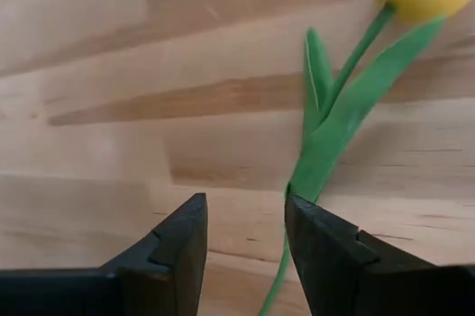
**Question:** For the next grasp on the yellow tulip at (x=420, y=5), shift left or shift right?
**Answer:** right

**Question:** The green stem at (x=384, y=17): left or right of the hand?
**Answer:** right

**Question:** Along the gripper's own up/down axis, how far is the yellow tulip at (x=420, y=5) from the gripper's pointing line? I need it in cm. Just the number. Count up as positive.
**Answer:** +6.9

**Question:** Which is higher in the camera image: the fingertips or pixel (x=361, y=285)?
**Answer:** the fingertips

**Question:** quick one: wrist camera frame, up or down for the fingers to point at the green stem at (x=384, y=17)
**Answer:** up

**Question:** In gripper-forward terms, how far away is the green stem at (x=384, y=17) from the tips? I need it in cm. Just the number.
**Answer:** 3.4

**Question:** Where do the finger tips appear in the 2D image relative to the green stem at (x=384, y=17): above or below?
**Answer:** below

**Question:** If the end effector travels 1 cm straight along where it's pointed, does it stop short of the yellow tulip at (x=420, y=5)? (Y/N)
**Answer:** Y

